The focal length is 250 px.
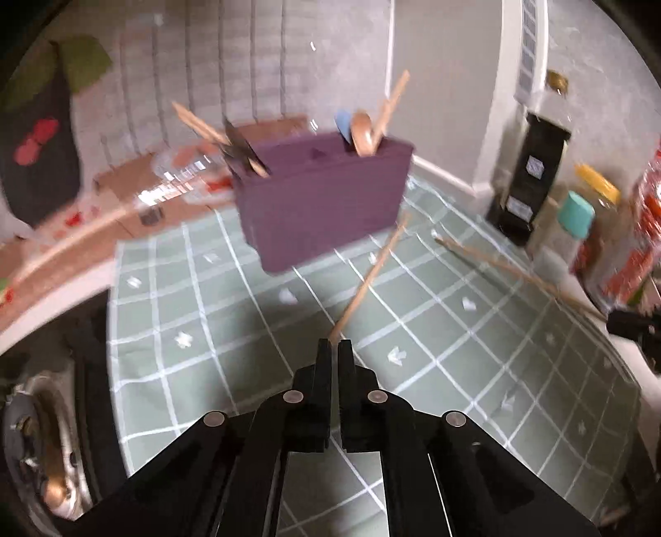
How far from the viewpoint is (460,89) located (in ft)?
0.77

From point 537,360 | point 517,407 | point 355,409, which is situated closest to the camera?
point 355,409

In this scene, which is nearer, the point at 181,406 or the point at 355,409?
the point at 355,409

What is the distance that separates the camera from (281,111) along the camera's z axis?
28.9 cm

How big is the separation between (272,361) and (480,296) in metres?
0.21

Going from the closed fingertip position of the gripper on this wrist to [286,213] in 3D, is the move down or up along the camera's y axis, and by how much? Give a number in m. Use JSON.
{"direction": "up", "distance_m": 0.089}

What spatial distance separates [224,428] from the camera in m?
0.06

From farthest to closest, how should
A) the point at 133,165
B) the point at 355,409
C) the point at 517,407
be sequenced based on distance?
the point at 133,165 > the point at 517,407 > the point at 355,409

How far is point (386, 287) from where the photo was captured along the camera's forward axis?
0.24 metres

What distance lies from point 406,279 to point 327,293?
3.14 inches

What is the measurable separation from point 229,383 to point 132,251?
0.744 ft

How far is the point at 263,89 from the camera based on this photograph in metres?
0.26

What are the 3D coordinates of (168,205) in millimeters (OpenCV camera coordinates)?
(-216, -98, 276)

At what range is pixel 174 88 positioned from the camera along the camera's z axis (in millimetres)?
191

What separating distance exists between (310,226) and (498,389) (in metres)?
0.22

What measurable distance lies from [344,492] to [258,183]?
0.22 m

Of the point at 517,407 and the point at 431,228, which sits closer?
the point at 517,407

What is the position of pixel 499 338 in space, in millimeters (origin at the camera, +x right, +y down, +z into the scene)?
(156, 54, 195)

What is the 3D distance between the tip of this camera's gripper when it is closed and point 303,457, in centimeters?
8.0

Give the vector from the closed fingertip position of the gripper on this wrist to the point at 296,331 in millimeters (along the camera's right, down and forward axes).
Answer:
(-28, 7, 70)

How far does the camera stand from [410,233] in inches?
11.76

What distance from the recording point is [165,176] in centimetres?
25.9

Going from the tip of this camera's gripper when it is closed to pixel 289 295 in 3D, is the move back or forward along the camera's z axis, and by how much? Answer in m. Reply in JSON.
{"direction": "forward", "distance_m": 0.095}

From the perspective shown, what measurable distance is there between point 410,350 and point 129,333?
9.90 inches

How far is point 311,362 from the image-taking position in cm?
18.3

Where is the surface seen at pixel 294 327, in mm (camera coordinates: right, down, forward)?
(-30, 39, 204)

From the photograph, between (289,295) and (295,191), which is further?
(289,295)
